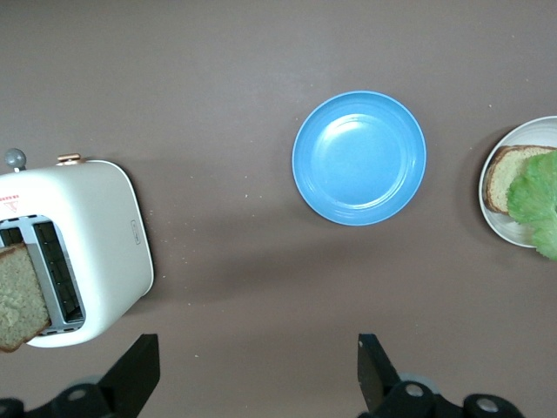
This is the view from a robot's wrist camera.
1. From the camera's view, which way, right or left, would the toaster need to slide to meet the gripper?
Right
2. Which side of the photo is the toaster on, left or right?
Left
